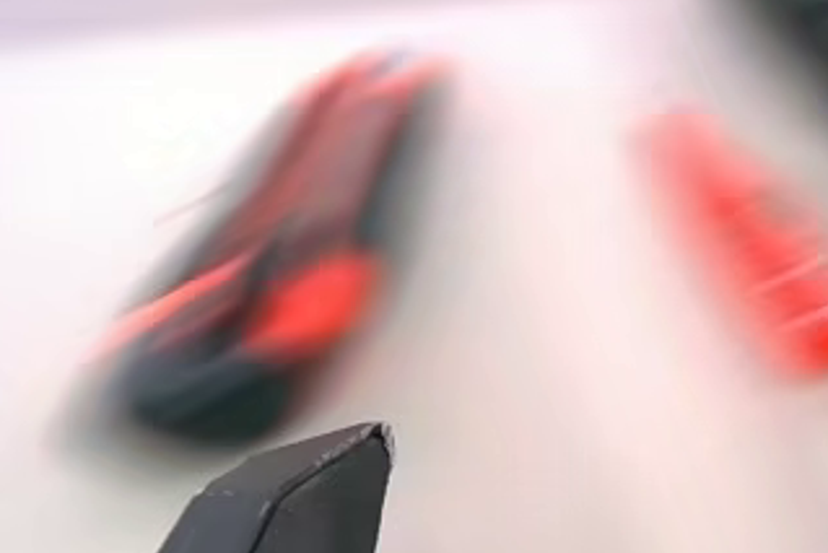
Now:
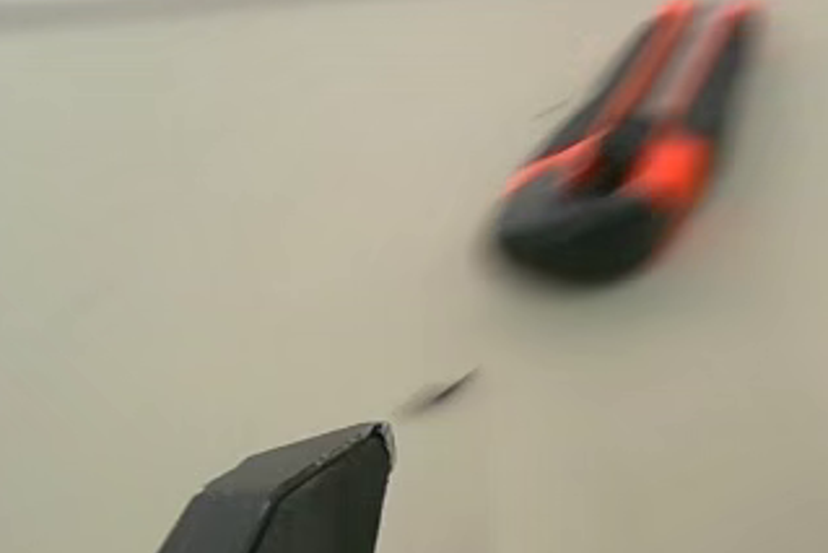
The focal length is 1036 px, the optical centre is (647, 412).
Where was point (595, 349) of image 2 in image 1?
hidden
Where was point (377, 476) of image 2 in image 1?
on the gripper
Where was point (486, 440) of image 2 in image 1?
out of view
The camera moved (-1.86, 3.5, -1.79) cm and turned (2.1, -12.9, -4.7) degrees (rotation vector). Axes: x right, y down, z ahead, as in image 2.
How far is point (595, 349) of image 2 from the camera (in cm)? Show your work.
In image 1: hidden, so can't triangulate
Depth ≈ 19.5 cm
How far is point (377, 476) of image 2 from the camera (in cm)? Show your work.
In image 1: it moves with the camera, so can't triangulate
Depth ≈ 10.4 cm
